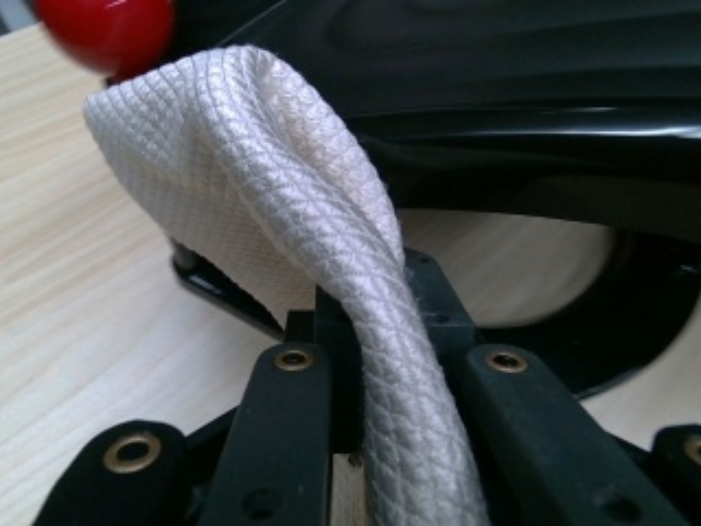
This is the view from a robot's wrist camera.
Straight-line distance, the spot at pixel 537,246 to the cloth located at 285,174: 21.8 cm.
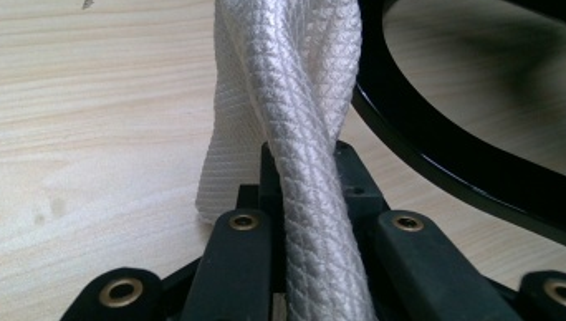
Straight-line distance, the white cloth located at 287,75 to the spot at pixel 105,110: 14.9 cm.
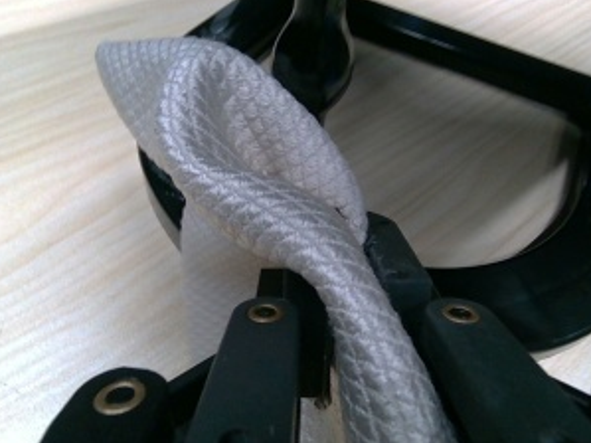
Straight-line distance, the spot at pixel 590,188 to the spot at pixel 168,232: 19.9 cm.
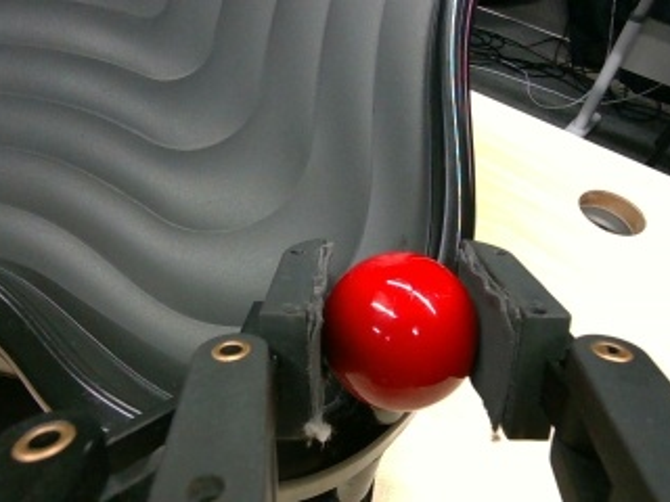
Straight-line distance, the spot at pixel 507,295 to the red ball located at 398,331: 2.1 cm.
